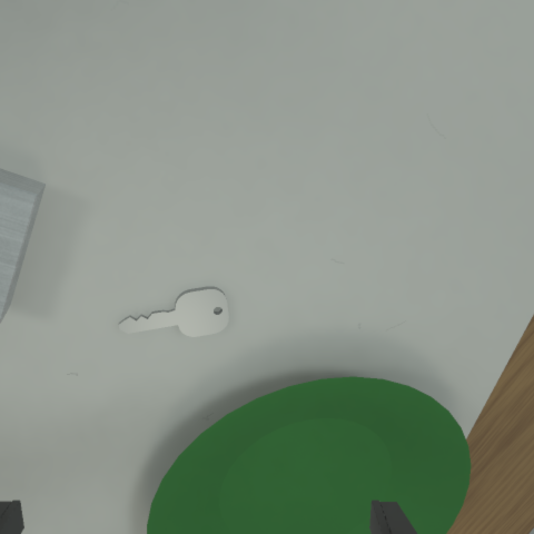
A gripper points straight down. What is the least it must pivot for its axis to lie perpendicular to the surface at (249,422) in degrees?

26°

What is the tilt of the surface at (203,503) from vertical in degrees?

65°

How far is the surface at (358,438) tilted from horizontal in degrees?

0°

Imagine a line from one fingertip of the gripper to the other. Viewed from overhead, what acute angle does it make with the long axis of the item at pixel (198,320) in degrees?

5°

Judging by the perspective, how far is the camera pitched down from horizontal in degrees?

63°

